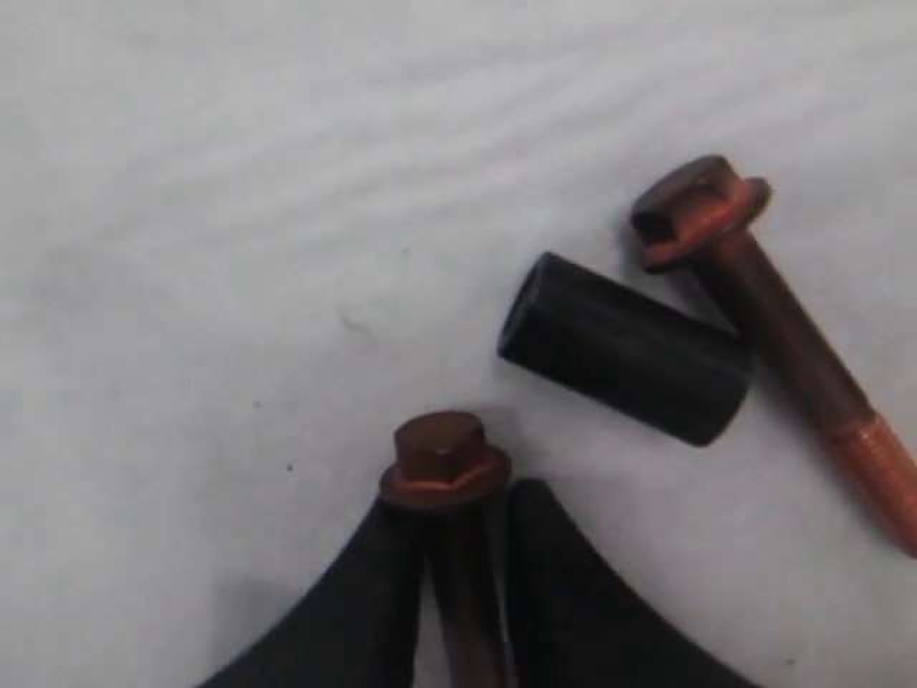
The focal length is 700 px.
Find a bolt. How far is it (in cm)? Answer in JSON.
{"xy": [447, 469], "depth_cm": 9.9}
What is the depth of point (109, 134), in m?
0.107
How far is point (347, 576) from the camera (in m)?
0.079
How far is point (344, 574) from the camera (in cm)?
8.0
